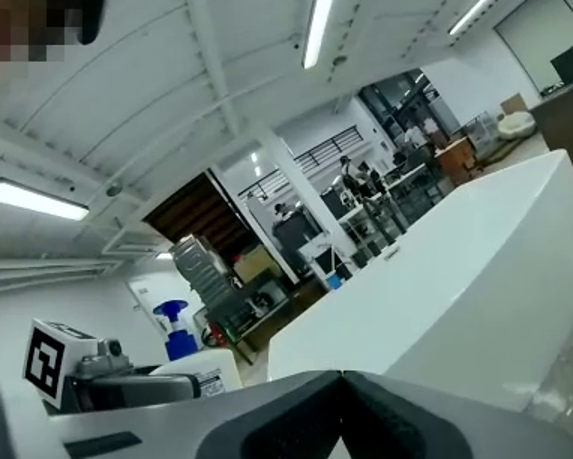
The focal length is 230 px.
depth of the surface at (468, 270) ... 0.43 m
the surface at (465, 287) camera distance ... 0.39 m
estimated depth of the surface at (296, 335) ... 0.88 m
depth to the surface at (302, 308) ... 3.21 m
camera-to-surface at (252, 348) distance ... 3.11 m
the surface at (269, 269) / the surface at (302, 308) distance ... 0.84 m
depth of the surface at (249, 330) ... 2.85 m
lens-to-surface at (269, 269) distance ... 2.89 m
